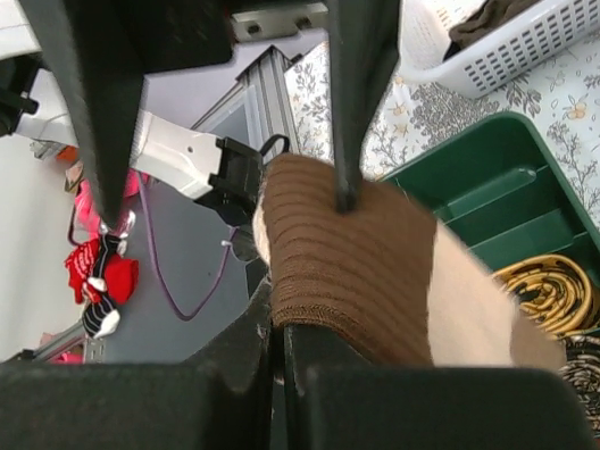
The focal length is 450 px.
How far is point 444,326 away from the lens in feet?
0.371

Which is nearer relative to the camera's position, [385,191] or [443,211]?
[385,191]

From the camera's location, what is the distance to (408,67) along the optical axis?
1.376ft

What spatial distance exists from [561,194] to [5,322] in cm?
238.6

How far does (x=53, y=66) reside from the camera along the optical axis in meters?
0.129

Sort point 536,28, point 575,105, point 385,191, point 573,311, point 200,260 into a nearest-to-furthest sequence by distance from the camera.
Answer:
point 385,191 → point 573,311 → point 536,28 → point 575,105 → point 200,260

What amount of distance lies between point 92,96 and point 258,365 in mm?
102

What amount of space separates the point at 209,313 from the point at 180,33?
532 millimetres

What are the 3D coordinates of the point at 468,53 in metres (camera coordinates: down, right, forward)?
(-0.146, 0.144, 0.385)

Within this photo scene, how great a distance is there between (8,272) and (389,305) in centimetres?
252.4

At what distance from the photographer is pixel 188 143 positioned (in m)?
0.485

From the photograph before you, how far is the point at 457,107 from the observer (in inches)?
19.68

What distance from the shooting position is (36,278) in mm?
2240

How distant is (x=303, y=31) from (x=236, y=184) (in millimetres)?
340

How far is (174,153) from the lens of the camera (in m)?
0.472

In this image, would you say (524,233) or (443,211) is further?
(443,211)

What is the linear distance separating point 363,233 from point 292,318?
0.032 m

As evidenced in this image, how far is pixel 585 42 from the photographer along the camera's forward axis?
1.420ft

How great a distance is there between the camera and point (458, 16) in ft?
1.758

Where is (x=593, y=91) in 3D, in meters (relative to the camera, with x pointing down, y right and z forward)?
(-0.122, 0.267, 0.412)

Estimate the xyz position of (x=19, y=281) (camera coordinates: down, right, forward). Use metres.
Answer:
(0.282, -1.403, 2.169)

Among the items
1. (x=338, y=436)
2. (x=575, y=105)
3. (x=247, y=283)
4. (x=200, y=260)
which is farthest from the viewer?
(x=200, y=260)

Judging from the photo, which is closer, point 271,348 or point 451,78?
point 271,348
